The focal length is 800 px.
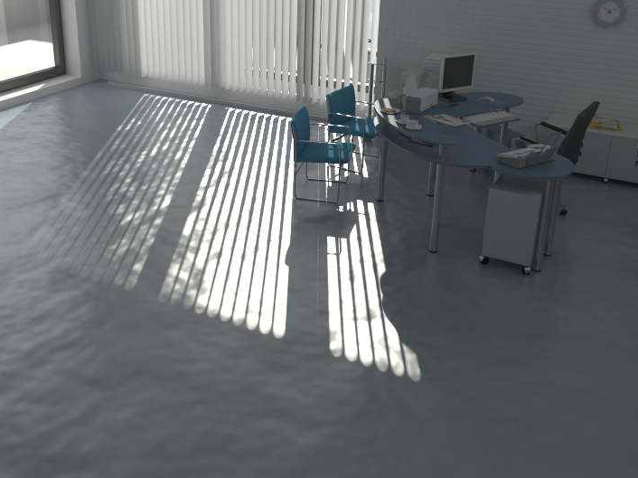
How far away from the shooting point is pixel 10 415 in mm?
4230

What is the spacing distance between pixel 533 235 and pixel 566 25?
292 centimetres

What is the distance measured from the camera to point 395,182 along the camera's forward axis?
7.55m

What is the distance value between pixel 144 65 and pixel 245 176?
357 centimetres

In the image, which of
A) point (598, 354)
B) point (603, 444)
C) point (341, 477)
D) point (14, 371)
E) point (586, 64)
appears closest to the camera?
point (341, 477)

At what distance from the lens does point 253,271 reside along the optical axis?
5824mm

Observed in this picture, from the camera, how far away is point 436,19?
8.27 m

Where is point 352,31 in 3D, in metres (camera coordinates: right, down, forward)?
(0.40, -2.44, 9.35)

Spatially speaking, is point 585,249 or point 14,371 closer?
point 14,371

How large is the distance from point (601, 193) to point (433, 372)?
3.49m

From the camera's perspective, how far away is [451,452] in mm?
4137

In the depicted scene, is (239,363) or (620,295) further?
(620,295)

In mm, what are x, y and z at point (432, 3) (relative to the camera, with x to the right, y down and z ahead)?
(1161, -2421, 8221)

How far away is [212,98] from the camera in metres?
10.1

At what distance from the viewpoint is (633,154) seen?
7474 millimetres

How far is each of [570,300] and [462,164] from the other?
46.6 inches

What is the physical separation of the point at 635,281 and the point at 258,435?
3.17 m

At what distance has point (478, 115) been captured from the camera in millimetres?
7110

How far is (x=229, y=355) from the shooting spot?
4830 millimetres

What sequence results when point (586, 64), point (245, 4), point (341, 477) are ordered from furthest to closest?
point (245, 4)
point (586, 64)
point (341, 477)

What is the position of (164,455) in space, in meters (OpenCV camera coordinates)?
(-0.77, 1.08, 4.00)

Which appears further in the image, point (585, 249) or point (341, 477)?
point (585, 249)

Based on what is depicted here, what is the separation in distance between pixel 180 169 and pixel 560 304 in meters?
3.83
